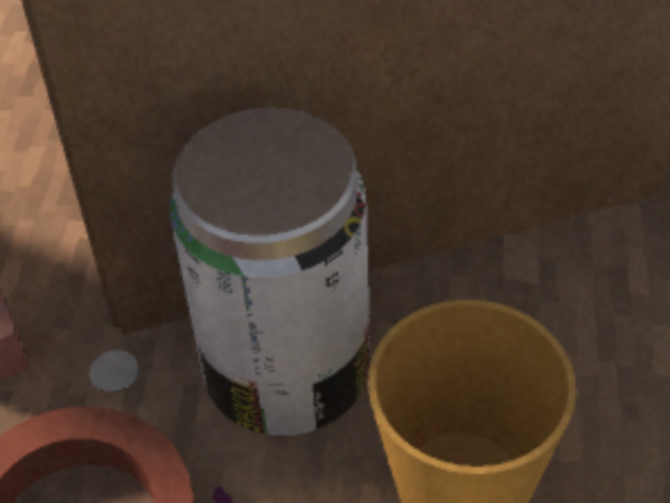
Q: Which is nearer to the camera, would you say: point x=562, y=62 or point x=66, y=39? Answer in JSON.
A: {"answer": "point x=66, y=39"}
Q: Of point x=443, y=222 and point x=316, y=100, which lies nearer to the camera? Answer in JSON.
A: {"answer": "point x=316, y=100"}
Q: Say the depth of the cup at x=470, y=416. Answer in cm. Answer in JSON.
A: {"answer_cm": 59.7}
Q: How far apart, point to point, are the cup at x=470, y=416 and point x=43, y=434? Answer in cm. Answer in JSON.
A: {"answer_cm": 19.9}
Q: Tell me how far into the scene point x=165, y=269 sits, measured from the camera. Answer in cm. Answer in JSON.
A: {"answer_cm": 62.7}
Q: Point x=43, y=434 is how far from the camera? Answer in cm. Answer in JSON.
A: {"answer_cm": 59.0}
